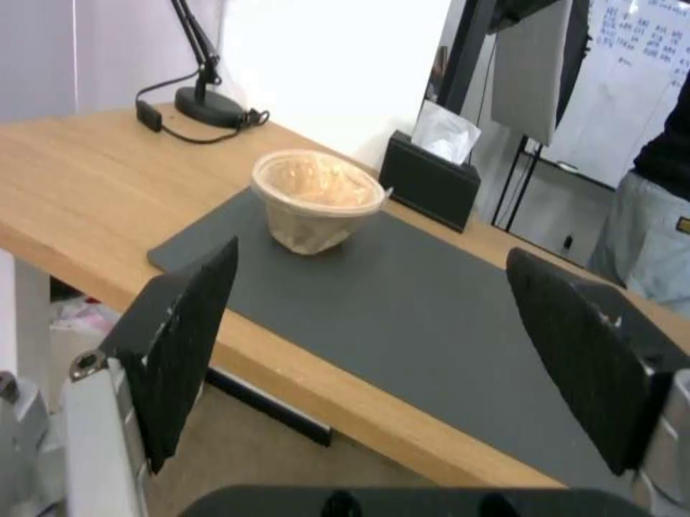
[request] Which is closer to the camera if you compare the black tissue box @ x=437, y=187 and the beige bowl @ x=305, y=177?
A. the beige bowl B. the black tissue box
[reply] A
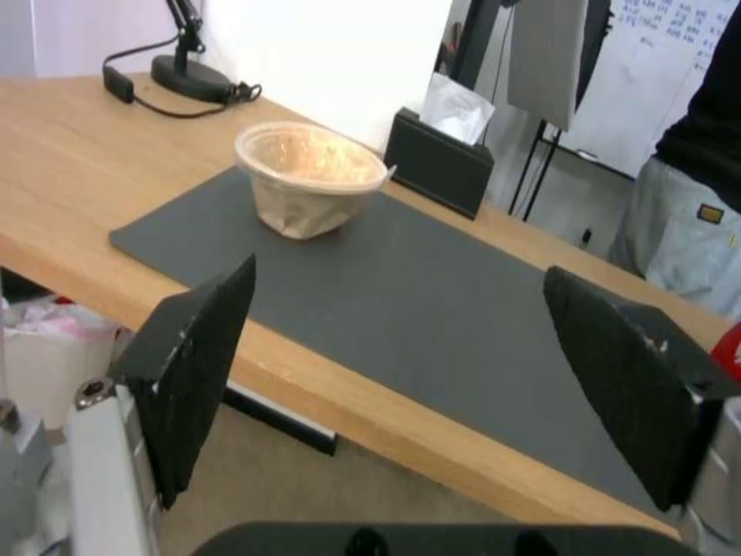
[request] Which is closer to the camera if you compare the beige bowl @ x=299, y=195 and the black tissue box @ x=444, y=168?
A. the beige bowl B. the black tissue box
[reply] A
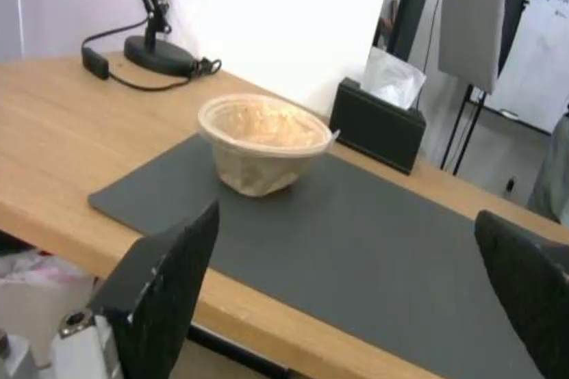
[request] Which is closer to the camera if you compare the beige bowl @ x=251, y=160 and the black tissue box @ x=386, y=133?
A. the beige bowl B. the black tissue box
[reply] A
